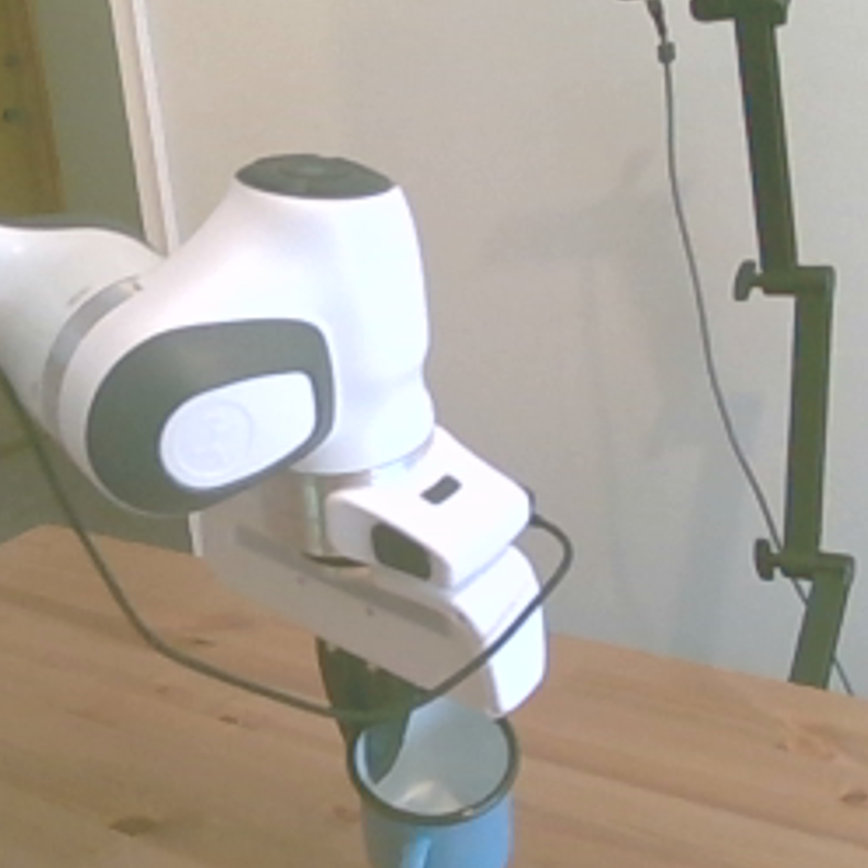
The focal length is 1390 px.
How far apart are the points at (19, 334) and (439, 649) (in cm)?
24.3
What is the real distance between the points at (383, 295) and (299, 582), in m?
0.187
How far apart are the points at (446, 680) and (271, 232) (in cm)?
23.5
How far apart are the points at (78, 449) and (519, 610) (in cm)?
21.3
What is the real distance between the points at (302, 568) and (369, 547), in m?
0.081
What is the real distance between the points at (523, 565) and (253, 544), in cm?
15.3
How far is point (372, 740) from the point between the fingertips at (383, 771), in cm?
3.6
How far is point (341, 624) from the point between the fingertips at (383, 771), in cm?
11.4
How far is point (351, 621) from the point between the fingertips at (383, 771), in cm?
11.9
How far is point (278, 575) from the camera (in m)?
0.718
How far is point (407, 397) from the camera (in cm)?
62.0
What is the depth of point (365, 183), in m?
0.582
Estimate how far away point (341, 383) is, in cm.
59.4
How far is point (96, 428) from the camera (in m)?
0.553
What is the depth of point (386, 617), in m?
0.669
